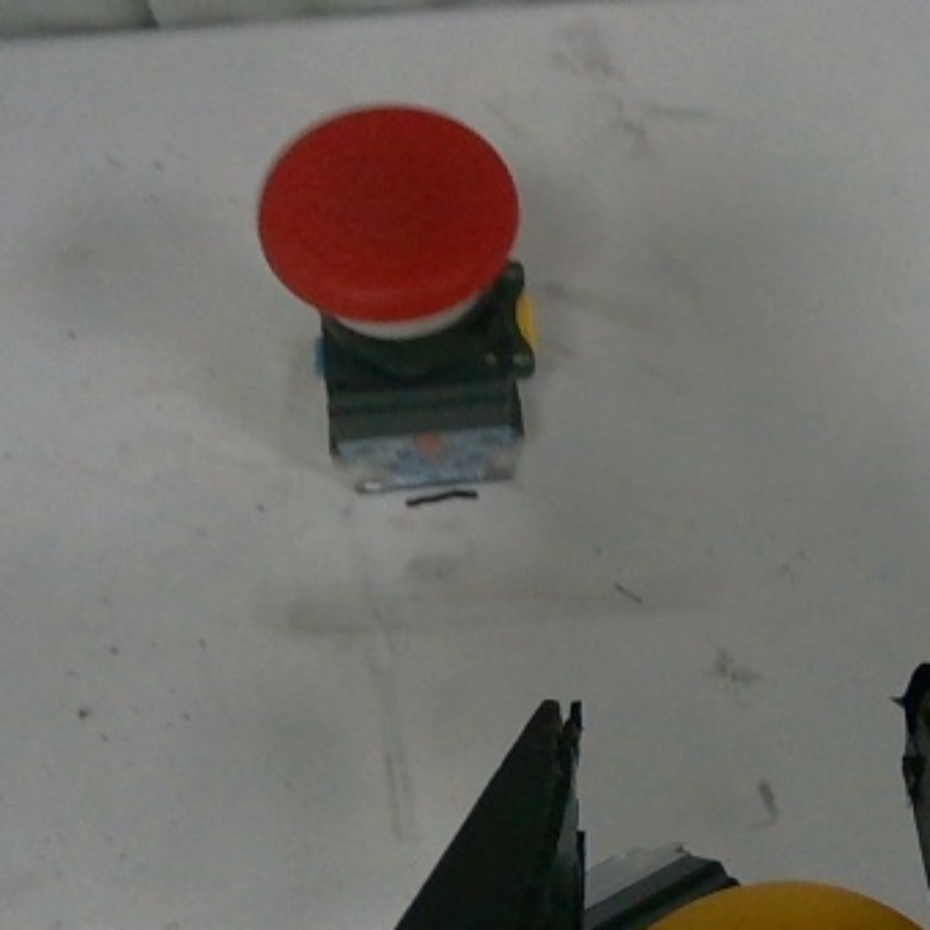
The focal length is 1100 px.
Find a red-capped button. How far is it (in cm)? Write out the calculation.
Position in the image: (390, 209)
Edge pixels: (259, 215), (517, 215)
Size in the image = 517 - 259 = 258 px
Physical size ~ 3.7 cm
Depth = focal length * physical size / size in the image = 1100 * 3.7 / 258 = 15.8 cm
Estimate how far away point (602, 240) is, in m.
0.25
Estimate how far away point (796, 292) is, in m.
0.25
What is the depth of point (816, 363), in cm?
24.1
